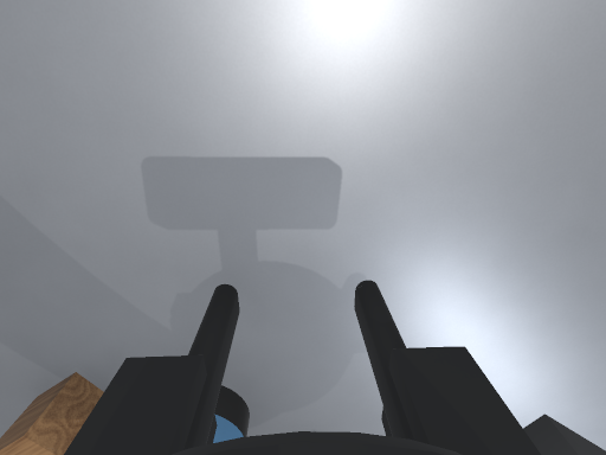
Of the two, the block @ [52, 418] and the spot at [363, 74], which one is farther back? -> block @ [52, 418]
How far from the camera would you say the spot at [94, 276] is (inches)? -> 4.8
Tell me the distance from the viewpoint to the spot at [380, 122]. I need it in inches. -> 4.0
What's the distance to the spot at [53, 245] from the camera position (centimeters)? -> 11.6
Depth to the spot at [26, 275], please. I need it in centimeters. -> 12.1
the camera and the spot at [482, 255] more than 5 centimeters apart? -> yep
